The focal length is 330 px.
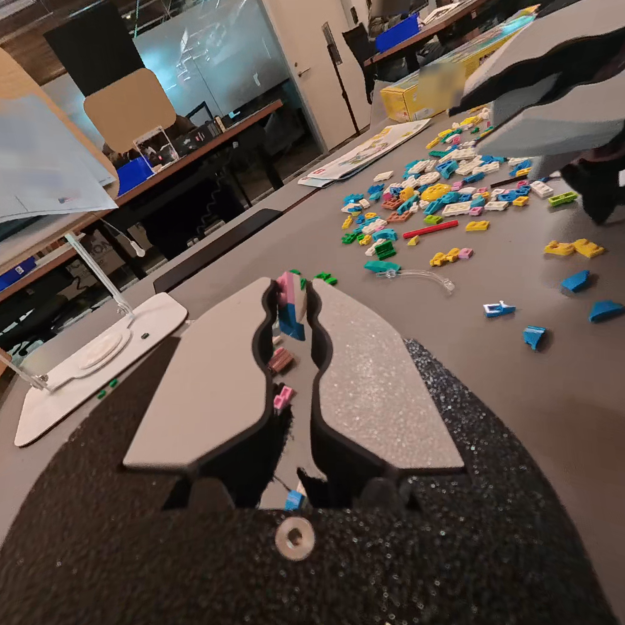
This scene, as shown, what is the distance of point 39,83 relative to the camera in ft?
9.363

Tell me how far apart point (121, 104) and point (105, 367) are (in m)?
1.490

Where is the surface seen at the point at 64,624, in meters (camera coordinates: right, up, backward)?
(-0.031, -0.039, -0.040)

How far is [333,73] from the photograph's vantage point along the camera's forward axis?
397.4 centimetres

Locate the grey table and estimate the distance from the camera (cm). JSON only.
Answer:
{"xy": [503, 373], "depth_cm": 17.9}

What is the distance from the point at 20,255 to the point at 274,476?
35.8cm

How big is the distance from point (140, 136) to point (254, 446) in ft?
5.909

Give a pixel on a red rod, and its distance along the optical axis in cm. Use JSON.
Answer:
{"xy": [430, 229], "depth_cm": 31.1}

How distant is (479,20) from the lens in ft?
7.126

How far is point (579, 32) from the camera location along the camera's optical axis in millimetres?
168

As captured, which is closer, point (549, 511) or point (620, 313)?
point (549, 511)

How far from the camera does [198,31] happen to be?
10.571 ft

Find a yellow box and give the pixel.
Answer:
[419,94]

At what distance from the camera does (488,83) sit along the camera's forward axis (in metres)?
0.173

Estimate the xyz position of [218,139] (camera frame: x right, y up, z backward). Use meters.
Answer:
(-0.465, 0.841, -1.574)

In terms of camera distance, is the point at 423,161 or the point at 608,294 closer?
the point at 608,294

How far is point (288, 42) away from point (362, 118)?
4.106ft

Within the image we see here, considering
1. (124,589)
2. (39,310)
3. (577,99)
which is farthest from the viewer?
(39,310)

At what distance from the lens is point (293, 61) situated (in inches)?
146.43

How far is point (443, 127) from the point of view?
0.542m
